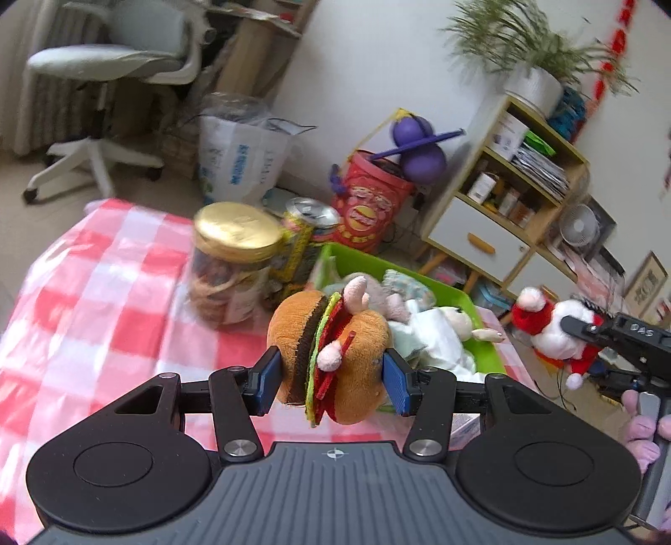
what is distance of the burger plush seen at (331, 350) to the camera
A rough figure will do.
About 13 centimetres.
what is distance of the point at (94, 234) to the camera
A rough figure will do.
About 32 centimetres.
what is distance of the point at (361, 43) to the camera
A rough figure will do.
About 98 centimetres.
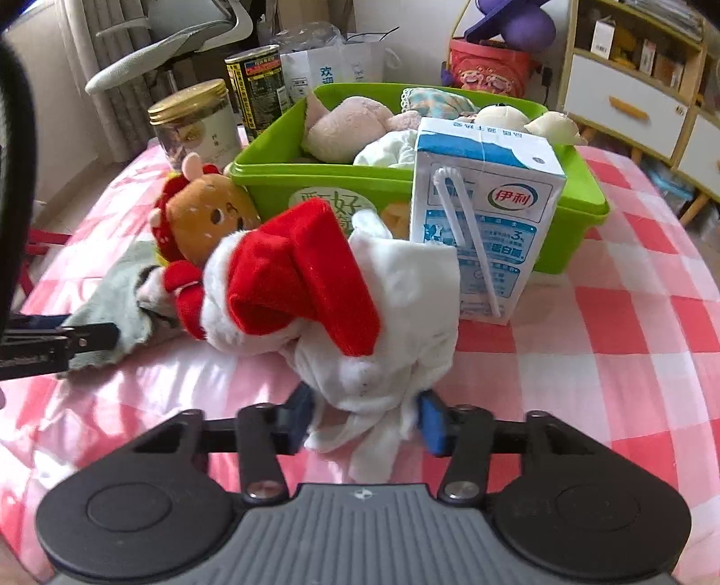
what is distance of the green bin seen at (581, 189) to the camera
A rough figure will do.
About 19 centimetres.
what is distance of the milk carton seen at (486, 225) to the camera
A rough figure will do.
About 14 centimetres.
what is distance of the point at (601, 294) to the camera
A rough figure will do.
About 20 centimetres.
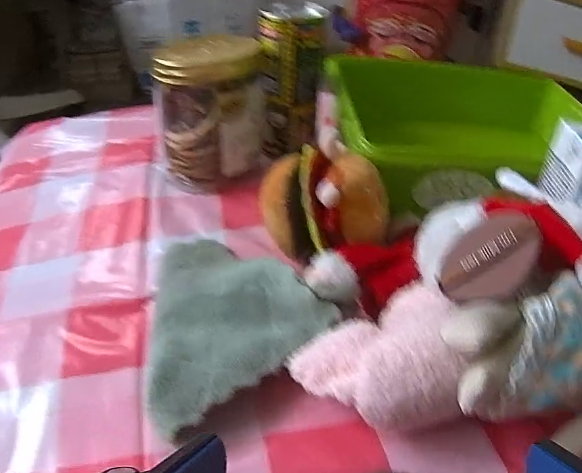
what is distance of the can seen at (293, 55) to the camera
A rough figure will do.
About 39 centimetres.
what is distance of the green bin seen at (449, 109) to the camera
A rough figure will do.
About 51 centimetres.
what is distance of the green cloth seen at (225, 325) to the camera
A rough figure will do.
About 27 centimetres.
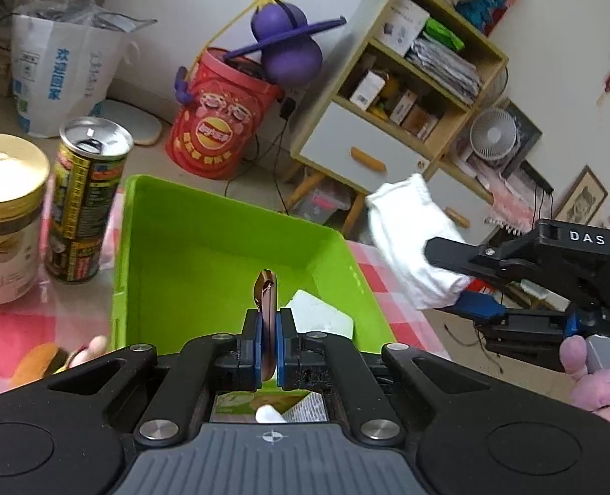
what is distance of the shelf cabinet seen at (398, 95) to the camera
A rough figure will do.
About 110 centimetres.
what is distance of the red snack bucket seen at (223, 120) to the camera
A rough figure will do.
About 99 centimetres.
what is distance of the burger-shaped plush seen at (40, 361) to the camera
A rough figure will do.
About 16 centimetres.
